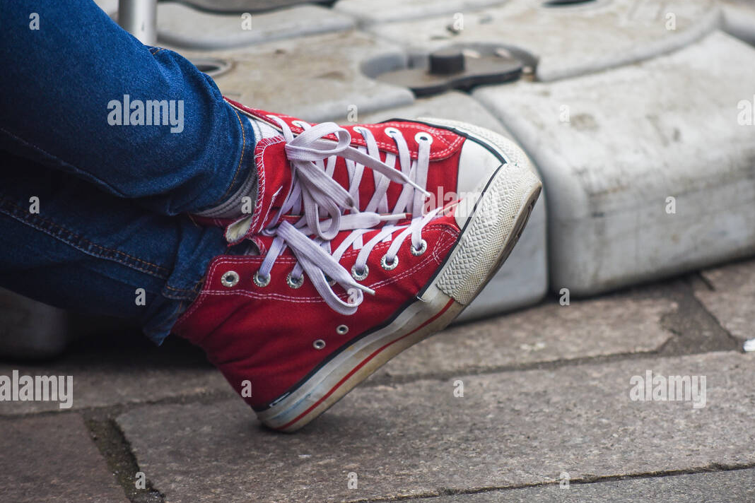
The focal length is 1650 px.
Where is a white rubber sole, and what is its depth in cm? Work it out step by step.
Position in the image: (430, 304)
Opposite edges: (290, 430), (538, 179)
Apparent size = √((538 - 290)² + (430 - 179)²) = 353 px
Real size ≈ 26.0 cm
Depth = focal length × real size / apparent size = 1650 × 26.0 / 353 = 121.5 cm
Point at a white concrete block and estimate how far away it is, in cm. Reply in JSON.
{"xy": [671, 164], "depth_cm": 147.9}
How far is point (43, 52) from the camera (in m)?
1.056
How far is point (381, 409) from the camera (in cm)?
129.7
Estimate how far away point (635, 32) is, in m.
1.644
